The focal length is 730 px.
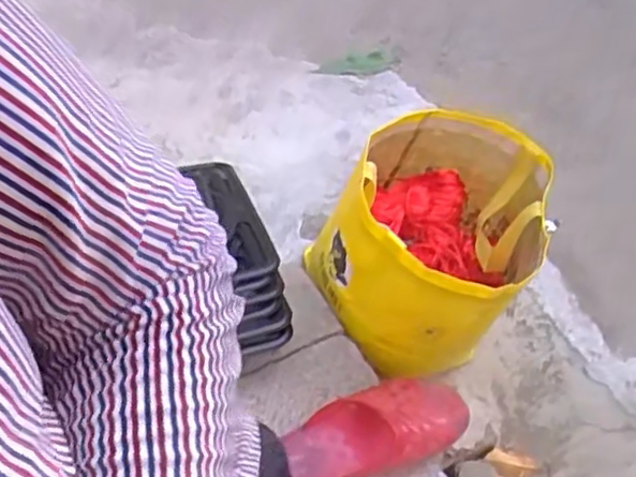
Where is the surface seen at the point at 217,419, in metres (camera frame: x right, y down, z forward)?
(-0.038, 0.067, 0.272)

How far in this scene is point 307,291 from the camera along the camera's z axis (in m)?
0.95

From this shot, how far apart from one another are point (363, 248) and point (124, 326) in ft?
1.85

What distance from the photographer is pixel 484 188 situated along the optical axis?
977 millimetres

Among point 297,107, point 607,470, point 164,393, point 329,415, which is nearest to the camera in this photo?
point 164,393

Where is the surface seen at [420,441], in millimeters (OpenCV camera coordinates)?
(104, 207, 769)

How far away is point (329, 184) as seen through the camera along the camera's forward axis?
1145 millimetres

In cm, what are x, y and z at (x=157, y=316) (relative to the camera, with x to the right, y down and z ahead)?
(-6.1, 3.0, 27.5)

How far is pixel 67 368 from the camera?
0.28 meters

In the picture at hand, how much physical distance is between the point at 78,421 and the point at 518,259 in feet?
2.29

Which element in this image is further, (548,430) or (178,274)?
(548,430)

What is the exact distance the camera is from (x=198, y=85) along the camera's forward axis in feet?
4.53

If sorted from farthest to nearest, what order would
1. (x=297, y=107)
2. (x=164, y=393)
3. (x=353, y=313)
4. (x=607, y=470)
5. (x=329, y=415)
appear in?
(x=297, y=107) > (x=607, y=470) > (x=353, y=313) > (x=329, y=415) > (x=164, y=393)

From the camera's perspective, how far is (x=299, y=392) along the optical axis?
0.86 metres

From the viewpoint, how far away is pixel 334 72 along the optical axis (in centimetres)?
141.0

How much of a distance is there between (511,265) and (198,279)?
668 mm

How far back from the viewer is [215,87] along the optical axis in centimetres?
139.7

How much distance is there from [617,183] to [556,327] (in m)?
0.26

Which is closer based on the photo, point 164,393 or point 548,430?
point 164,393

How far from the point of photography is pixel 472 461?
37.13 inches

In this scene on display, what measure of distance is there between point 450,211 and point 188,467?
0.77m

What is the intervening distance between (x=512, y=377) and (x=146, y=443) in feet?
2.78

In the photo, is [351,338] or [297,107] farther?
[297,107]
